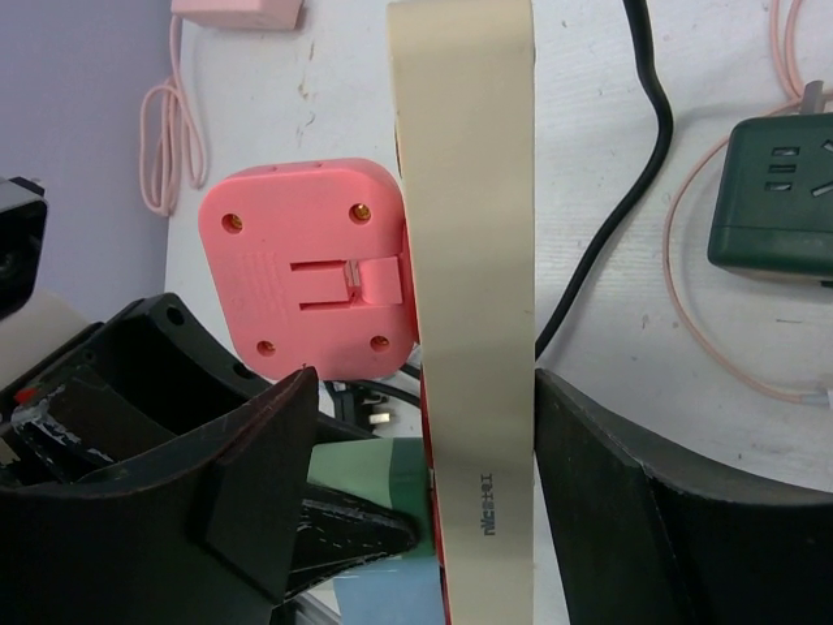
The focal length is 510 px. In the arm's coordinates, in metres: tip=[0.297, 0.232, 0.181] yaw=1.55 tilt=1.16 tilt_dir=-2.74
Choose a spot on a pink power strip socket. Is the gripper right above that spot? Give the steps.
Pink power strip socket: at (305, 240)
Spot straight below the gripper: (641, 379)
Error right in the picture: about -0.013 m
Error up in the picture: about 0.039 m
Picture right, in the arm's axes = (cos(yaw), sin(yaw)) = (cos(1.55), sin(1.55)) = (0.021, 1.000)
Picture up, in the arm's axes = (-sin(yaw), cos(yaw)) = (-1.000, 0.021)
Move = error right * picture right + error up * picture up = -0.013 * (0.021, 1.000) + 0.039 * (-1.000, 0.021) = (-0.039, -0.012) m
Target = tip + move = (0.297, 0.232) + (-0.039, -0.012) = (0.258, 0.220) m
Distance to move = sqrt((-0.039)^2 + (-0.012)^2) = 0.041 m
Lined up (within 0.02 m)? 0.041 >= 0.02, so no
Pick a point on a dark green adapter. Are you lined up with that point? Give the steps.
Dark green adapter: at (773, 214)
Spot straight below the gripper: (641, 379)
Error right in the picture: about 0.073 m
Error up in the picture: about 0.060 m
Picture right, in the arm's axes = (cos(yaw), sin(yaw)) = (cos(1.55), sin(1.55)) = (0.021, 1.000)
Picture up, in the arm's axes = (-sin(yaw), cos(yaw)) = (-1.000, 0.021)
Move = error right * picture right + error up * picture up = 0.073 * (0.021, 1.000) + 0.060 * (-1.000, 0.021) = (-0.058, 0.074) m
Target = tip + move = (0.297, 0.232) + (-0.058, 0.074) = (0.239, 0.306) m
Distance to move = sqrt((-0.058)^2 + 0.074^2) = 0.094 m
Lined up (within 0.02 m)? 0.094 >= 0.02, so no
